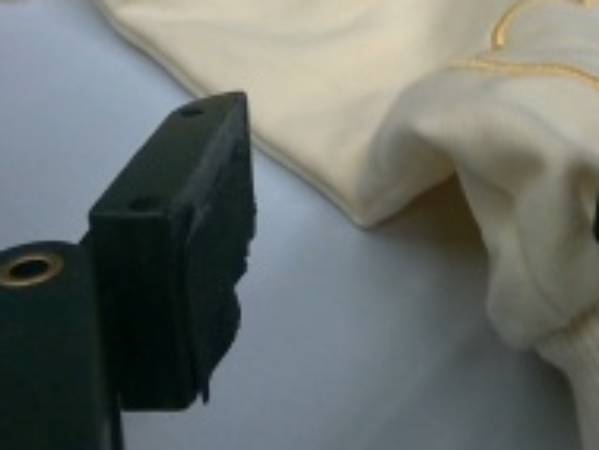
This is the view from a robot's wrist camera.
camera range to the surface at (131, 283) (millimetres): 79
viewer distance to the surface at (274, 147) (millimetres): 185
camera range to the surface at (14, 1) (millimetres): 234
lens-to-surface at (328, 289) distance (millimetres): 161
depth at the surface at (540, 90) (millimetres): 129
which nearer the surface at (495, 115) or the surface at (42, 283): surface at (42, 283)
est. distance the surface at (42, 283) to the surface at (328, 289) (millimetres): 93
